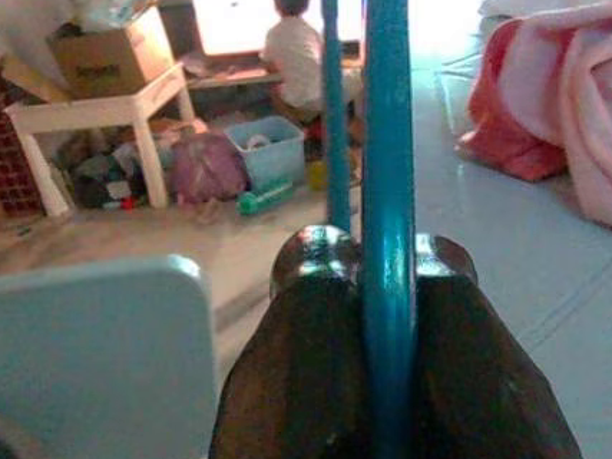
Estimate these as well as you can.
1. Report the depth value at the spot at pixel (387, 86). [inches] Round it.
3
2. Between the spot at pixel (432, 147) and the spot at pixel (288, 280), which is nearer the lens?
spot at pixel (288, 280)
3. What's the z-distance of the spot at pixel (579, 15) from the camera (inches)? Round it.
10
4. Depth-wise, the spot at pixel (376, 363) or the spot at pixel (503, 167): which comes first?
spot at pixel (376, 363)
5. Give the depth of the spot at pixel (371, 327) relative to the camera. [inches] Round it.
3
